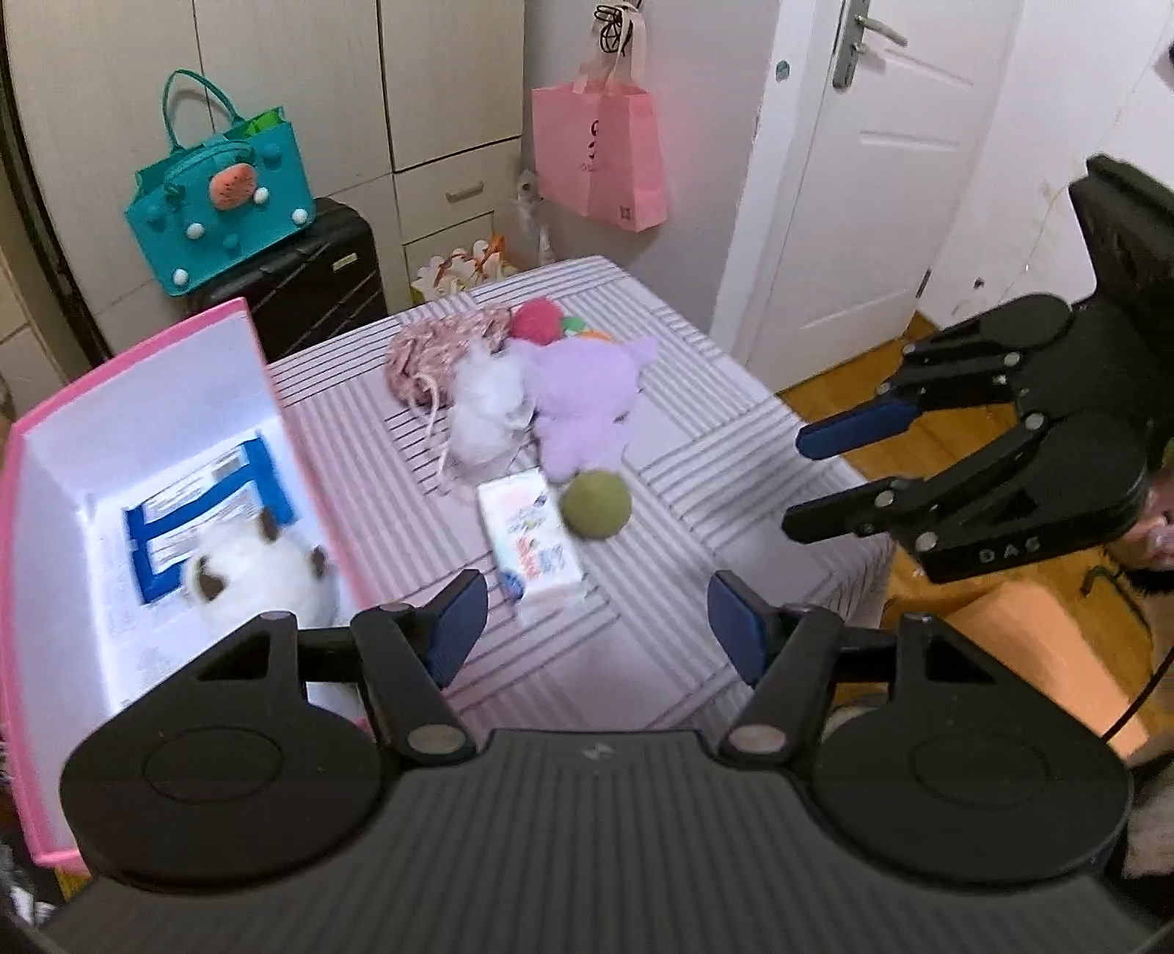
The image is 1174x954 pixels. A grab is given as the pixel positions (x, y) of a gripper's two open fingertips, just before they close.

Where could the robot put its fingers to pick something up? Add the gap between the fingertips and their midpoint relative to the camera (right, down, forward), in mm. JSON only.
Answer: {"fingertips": [[318, 566], [366, 542]], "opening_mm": 27, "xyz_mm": [-120, 48, 239]}

